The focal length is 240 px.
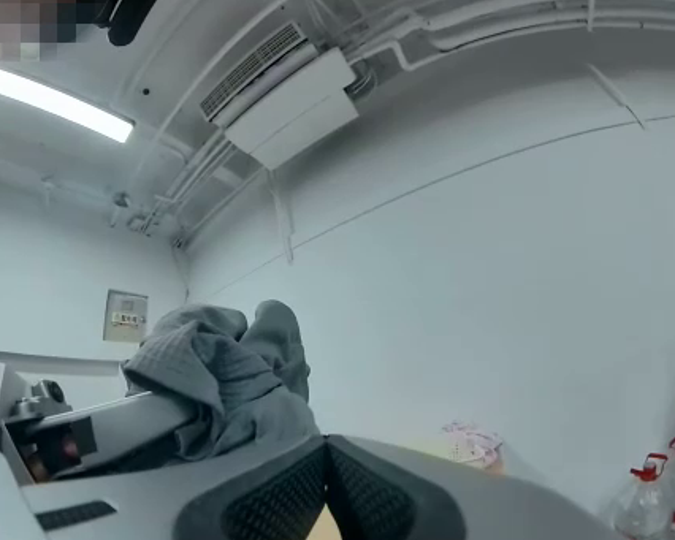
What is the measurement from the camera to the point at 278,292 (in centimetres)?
190.8

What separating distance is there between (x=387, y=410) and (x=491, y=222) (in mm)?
1206

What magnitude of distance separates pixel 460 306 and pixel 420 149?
3.679ft

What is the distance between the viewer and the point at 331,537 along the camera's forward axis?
40.7 cm

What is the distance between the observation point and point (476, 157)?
1.345 meters

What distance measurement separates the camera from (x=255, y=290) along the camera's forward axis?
6.757 feet

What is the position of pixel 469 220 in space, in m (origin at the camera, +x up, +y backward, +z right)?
(0.292, -1.276, 0.737)

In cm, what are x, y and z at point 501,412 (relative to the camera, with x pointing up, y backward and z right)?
(-66.3, -92.0, 82.3)

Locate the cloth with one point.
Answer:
[213, 369]

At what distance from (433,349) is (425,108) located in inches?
68.97

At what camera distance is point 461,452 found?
21.99 inches

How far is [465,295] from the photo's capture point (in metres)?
1.187

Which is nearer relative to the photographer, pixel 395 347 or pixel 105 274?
pixel 395 347

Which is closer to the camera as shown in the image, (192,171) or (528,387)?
(528,387)

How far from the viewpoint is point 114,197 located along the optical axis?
178.6 cm

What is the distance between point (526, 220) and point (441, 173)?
1.907 feet

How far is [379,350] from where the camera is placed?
134.5 cm

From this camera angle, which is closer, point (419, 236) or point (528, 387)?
point (528, 387)
